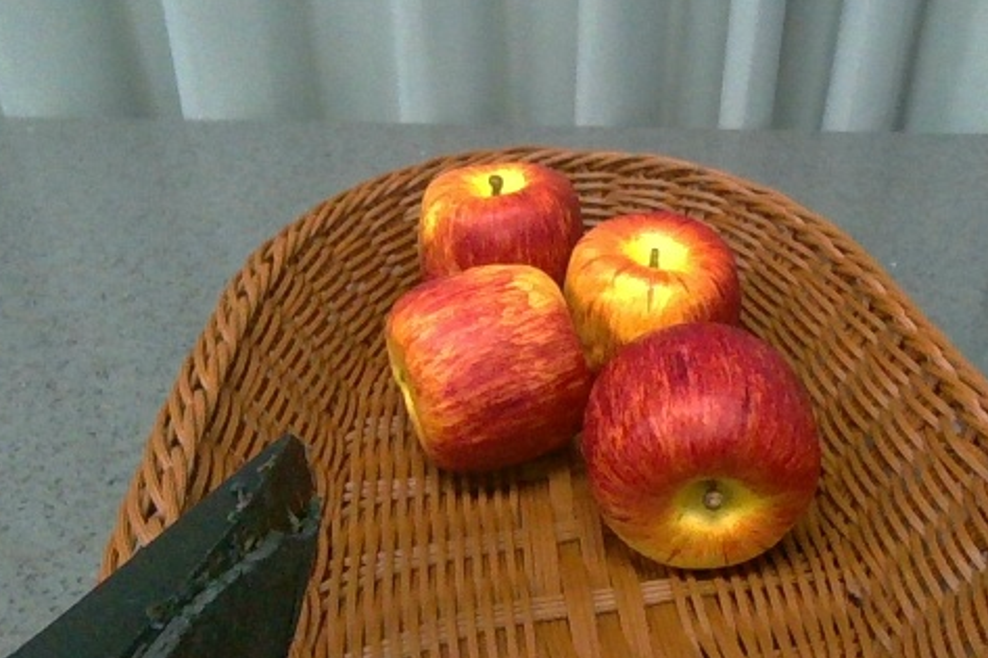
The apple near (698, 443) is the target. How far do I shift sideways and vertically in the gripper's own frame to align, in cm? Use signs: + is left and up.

(-2.6, -8.2)

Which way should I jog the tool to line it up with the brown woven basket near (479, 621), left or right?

left

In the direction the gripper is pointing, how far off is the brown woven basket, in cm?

8.1

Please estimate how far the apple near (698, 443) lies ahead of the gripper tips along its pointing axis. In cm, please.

9.1

